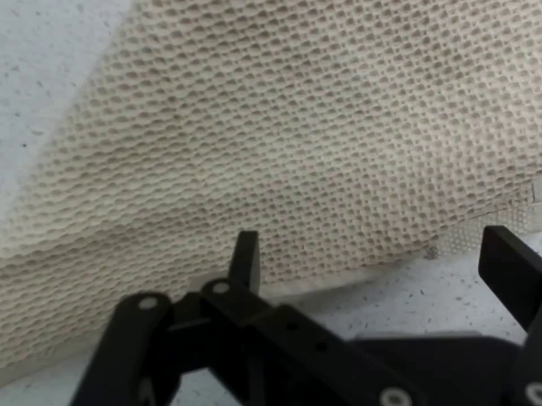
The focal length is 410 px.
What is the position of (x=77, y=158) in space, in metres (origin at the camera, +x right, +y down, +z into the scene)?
(-0.077, -0.018, 0.168)

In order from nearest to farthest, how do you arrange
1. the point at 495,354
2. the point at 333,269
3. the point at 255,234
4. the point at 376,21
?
the point at 495,354 < the point at 255,234 < the point at 376,21 < the point at 333,269

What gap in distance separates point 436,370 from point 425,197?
11.4 cm

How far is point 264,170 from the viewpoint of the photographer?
0.191 metres

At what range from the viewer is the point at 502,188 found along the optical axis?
182mm

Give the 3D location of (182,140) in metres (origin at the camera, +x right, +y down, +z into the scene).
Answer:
(-0.037, -0.026, 0.175)

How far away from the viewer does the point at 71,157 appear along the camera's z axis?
0.168 meters

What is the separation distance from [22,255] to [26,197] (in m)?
0.025

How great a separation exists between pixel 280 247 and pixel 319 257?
0.020 meters

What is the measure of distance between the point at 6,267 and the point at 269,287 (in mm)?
115

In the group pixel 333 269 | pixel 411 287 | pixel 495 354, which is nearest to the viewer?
pixel 495 354

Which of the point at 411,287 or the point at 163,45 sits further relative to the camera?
the point at 411,287

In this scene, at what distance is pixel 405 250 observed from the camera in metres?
0.190

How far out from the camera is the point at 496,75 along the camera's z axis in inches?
6.85

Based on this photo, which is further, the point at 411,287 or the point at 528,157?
the point at 411,287

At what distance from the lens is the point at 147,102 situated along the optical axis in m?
0.164

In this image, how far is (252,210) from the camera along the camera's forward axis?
19.8 centimetres

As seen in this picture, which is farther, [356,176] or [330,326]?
[330,326]

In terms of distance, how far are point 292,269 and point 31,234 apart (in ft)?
0.378

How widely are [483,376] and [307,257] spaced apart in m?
0.124

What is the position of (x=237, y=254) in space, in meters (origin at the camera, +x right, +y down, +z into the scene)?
(-0.011, 0.017, 0.138)

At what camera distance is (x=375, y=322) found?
0.761 feet

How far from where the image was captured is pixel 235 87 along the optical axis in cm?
17.4
